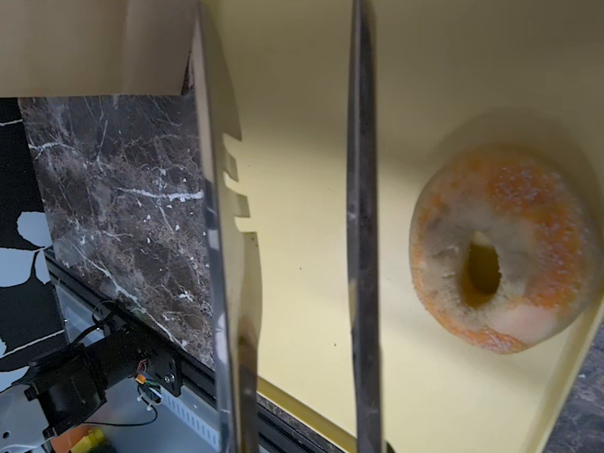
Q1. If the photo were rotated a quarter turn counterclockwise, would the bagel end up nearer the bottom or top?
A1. Top.

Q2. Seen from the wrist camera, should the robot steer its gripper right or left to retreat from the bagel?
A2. Left.

